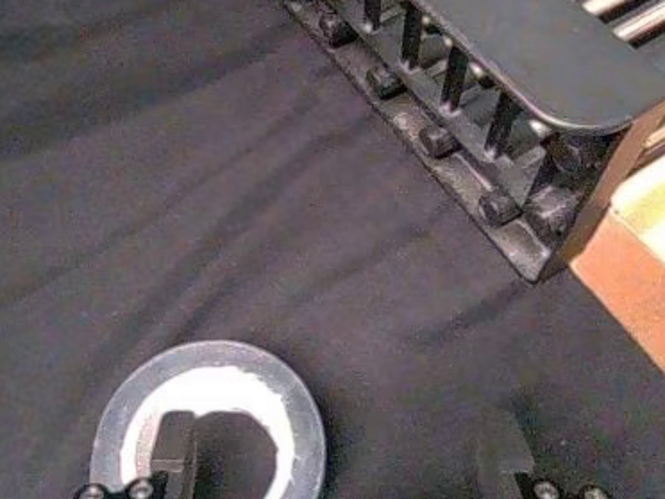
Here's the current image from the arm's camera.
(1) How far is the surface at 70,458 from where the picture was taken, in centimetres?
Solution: Close to 20.1 cm.
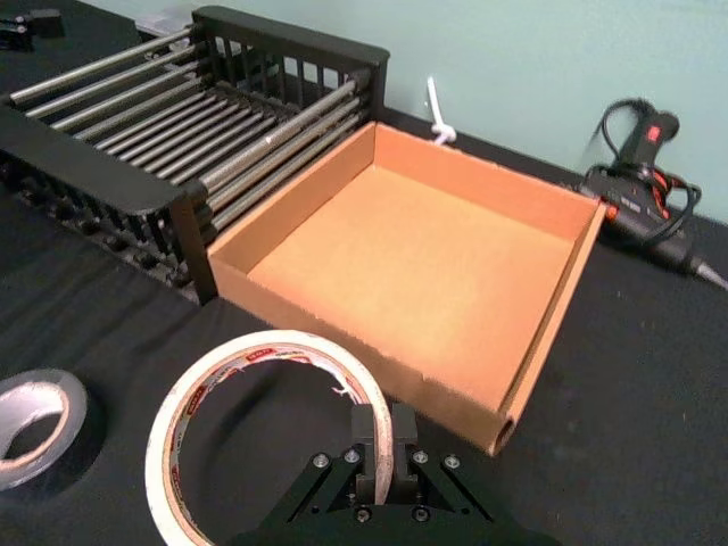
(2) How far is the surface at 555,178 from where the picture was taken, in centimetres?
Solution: Close to 40.9 cm.
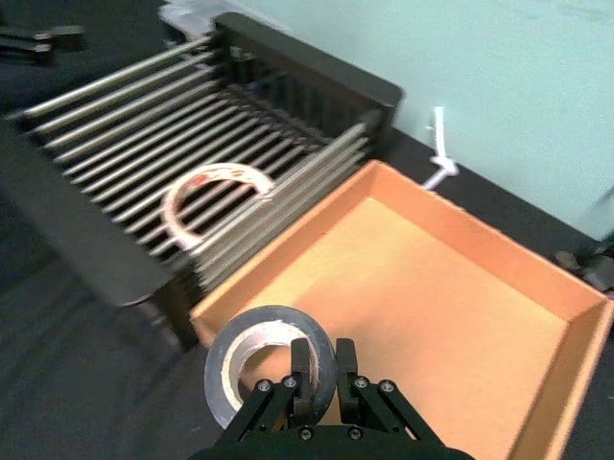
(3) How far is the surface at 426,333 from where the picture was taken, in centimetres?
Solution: Close to 27.0 cm.
